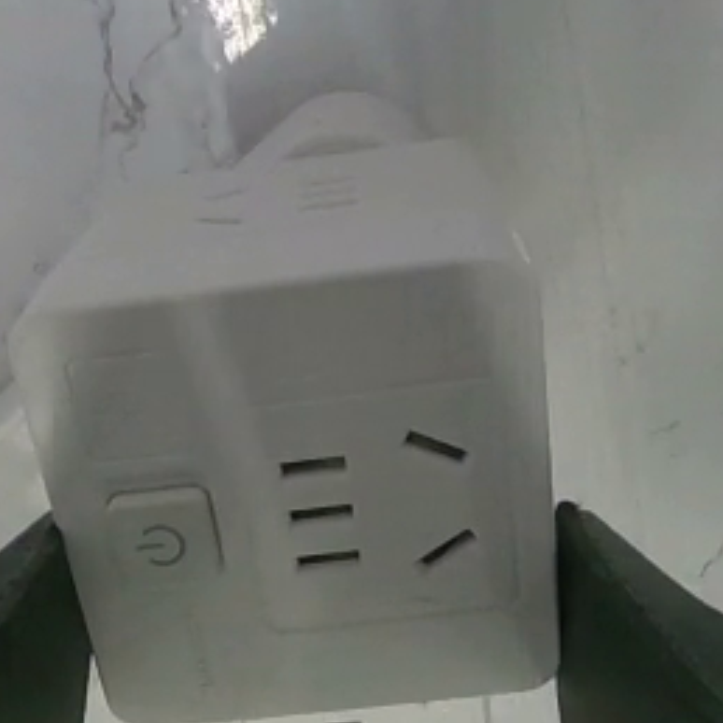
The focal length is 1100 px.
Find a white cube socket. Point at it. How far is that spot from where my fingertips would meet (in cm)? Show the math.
Where the fingertips would meet: pixel (326, 540), depth ≈ 14.9 cm
White cube socket: pixel (281, 368), depth ≈ 12.0 cm
Ahead = object depth - fingertip depth = 12.0 - 14.9 = -2.9 cm
Right of the fingertips ≈ -0.5 cm
Down from the fingertips ≈ -2.2 cm
Total distance = sqrt(ahead^2 + right^2 + down^2) = sqrt((-2.9)^2 + (-0.5)^2 + (-2.2)^2) = 3.7 cm
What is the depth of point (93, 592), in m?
0.13
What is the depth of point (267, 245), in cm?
12.8
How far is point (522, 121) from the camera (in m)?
0.20
